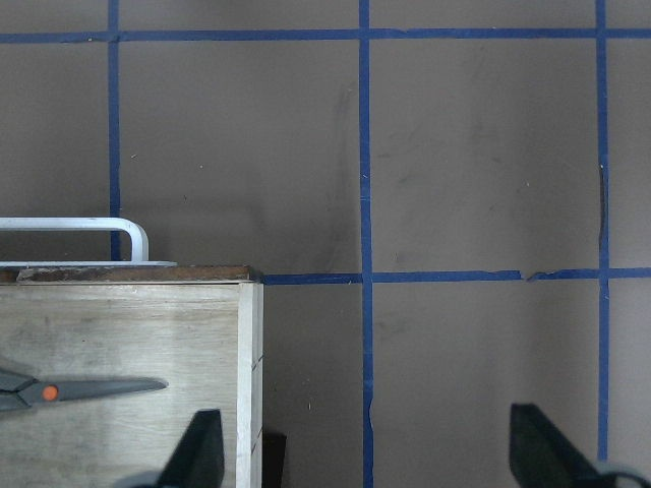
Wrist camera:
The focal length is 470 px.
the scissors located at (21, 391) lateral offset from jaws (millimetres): 232 left
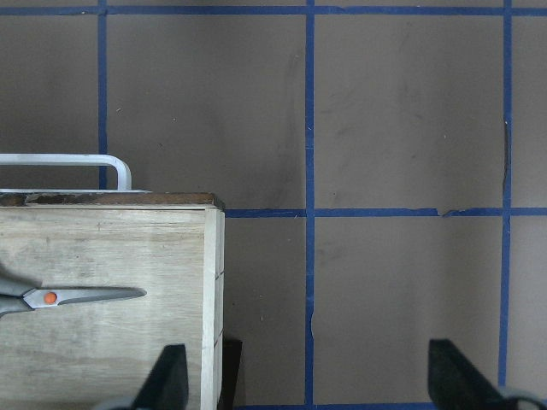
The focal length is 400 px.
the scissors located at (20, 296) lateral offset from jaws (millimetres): 238 left
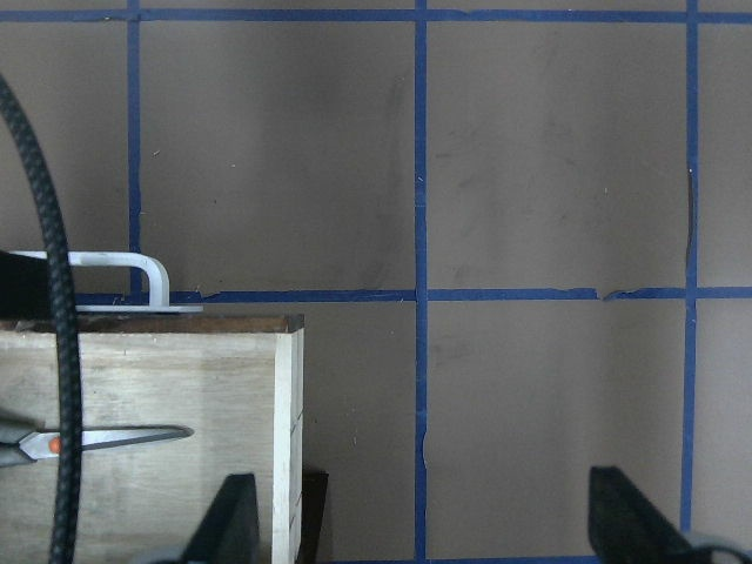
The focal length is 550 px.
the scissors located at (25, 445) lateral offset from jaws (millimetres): 240 left
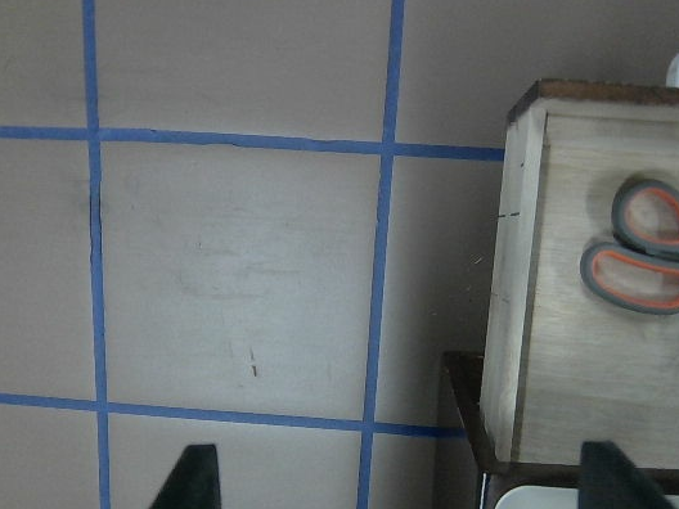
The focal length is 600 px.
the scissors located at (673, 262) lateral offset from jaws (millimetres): 174 right
